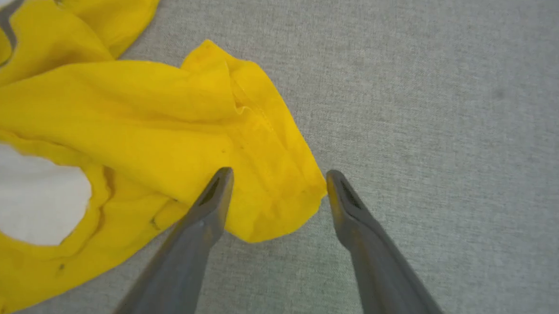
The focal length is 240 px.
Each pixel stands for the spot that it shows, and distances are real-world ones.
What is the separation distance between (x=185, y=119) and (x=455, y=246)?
14.2cm

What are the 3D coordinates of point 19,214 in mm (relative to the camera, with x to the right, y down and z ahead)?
(-115, 26, 96)

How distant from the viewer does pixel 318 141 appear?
11.8cm

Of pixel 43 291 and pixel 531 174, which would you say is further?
pixel 531 174

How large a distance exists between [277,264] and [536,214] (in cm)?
13.7

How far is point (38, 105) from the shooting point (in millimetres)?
96

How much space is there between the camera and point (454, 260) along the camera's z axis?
0.114 meters

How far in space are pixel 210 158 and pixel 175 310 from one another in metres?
0.065

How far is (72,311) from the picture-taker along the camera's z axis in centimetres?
10.1

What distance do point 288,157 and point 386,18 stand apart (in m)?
0.101

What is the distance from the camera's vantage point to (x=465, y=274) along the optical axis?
0.374 feet

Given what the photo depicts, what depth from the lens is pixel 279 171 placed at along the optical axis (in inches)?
4.38

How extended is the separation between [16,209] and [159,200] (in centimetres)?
6.3

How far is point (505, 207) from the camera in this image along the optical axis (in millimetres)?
121

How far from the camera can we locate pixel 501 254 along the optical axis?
0.117m

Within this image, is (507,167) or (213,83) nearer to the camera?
(213,83)

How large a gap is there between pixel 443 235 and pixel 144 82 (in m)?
0.154

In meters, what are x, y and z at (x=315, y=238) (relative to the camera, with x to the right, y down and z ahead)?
(0.017, 0.038, 0.111)

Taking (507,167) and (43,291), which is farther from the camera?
(507,167)

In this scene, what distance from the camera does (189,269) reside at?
6.3 centimetres

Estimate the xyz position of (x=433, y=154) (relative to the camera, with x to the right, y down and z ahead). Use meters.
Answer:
(0.078, -0.001, 0.121)
